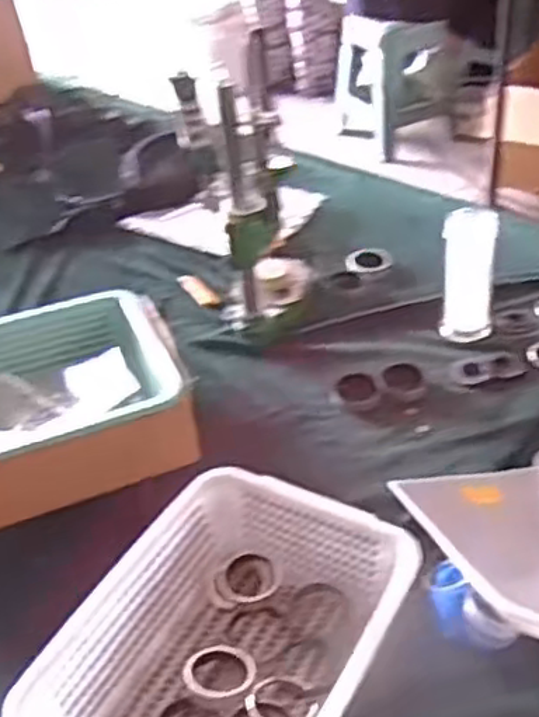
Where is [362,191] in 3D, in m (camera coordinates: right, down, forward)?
(0.169, -0.299, 1.542)

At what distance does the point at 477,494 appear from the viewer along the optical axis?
36.53 inches

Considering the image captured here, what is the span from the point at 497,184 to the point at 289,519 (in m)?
1.87

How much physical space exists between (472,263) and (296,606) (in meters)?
0.53

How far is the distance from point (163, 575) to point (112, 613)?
6.8 cm

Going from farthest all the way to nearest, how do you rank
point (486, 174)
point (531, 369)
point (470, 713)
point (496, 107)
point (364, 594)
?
point (486, 174) → point (496, 107) → point (531, 369) → point (364, 594) → point (470, 713)

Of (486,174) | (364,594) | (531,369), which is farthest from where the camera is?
(486,174)

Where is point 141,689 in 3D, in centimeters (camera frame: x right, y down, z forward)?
(-12.7, 32.8, 83.7)

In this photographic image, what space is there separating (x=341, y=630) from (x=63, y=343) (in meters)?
0.53

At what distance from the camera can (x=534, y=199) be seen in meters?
2.52

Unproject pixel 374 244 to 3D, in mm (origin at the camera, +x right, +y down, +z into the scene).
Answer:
(174, -186, 1409)

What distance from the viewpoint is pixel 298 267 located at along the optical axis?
1332mm

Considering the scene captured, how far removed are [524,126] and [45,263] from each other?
1513mm

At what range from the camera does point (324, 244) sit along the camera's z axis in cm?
143.9

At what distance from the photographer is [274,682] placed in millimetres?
808

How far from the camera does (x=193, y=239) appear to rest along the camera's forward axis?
57.37 inches

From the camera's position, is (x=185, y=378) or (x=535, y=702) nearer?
(x=535, y=702)

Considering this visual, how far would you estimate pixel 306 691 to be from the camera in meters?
0.81

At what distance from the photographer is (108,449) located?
967mm

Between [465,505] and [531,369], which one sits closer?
[465,505]

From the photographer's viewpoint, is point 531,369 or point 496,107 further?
point 496,107

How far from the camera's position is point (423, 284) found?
4.250 ft

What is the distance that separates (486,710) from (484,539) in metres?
0.17
